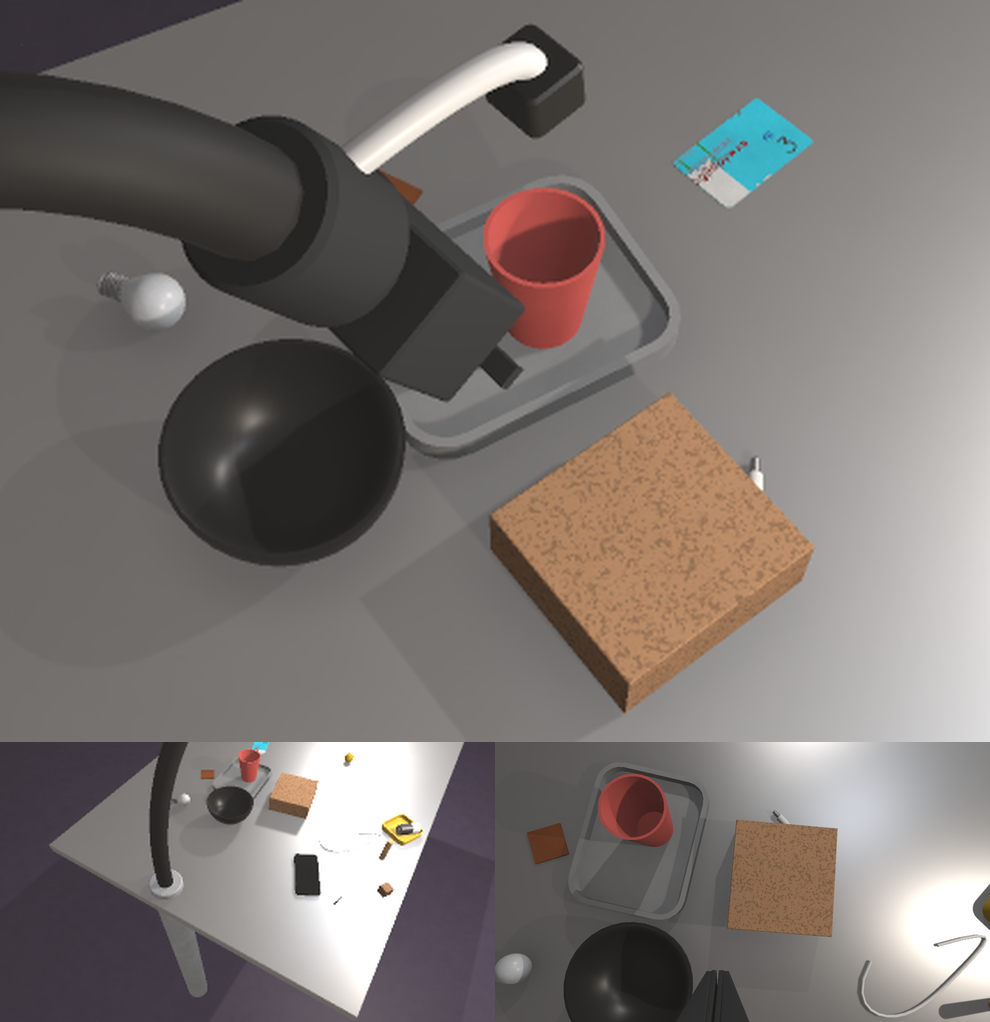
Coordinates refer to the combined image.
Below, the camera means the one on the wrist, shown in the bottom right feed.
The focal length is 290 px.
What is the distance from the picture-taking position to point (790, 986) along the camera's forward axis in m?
0.386

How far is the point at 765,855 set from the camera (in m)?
0.350

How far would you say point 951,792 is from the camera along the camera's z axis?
0.417m

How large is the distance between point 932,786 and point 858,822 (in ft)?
0.409

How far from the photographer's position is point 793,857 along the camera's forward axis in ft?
1.150

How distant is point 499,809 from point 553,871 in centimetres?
11.6

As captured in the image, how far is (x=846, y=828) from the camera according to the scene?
408 millimetres

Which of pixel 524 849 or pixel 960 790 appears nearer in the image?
pixel 524 849

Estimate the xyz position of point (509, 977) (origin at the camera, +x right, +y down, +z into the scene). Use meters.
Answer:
(-0.281, 0.116, 0.343)

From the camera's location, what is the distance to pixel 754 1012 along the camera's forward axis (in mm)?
382

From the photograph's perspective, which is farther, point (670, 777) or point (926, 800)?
point (926, 800)

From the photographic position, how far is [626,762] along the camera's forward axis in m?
0.406

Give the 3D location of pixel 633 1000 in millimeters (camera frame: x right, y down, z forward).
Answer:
(-142, 155, 373)

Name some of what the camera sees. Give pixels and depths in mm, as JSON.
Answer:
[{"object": "plug", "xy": [780, 817], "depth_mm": 396}, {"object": "tile", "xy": [548, 843], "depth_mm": 389}, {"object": "tray", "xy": [636, 866], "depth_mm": 390}, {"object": "bowl", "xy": [628, 976], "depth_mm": 377}, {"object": "box", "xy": [782, 878], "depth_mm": 348}, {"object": "bulb", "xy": [512, 968], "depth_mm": 344}]

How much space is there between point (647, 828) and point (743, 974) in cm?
23.7

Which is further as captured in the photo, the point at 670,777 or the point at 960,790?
the point at 960,790

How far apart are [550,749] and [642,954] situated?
31.8 centimetres

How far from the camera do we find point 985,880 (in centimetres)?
40.8
